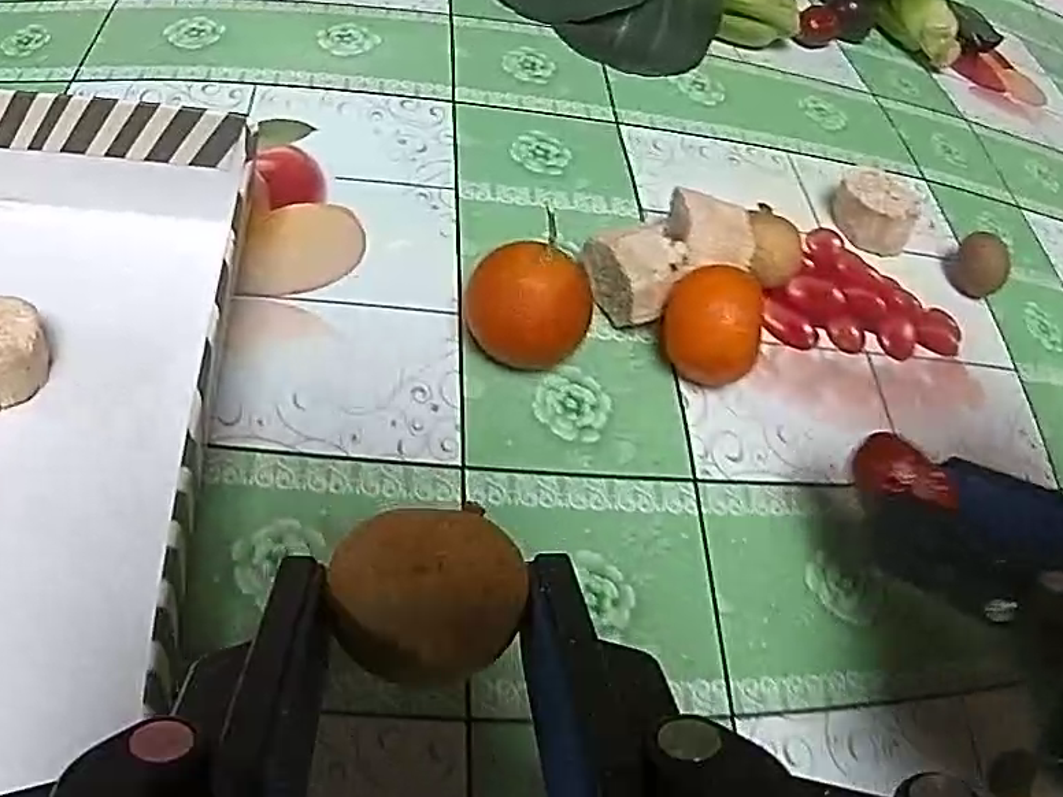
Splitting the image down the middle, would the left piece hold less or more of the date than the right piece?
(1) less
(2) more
1

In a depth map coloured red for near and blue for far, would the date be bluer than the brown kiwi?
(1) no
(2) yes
2

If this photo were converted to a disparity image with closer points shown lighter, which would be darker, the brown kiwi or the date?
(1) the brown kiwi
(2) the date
2

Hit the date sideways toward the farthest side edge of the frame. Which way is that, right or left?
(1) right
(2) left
2

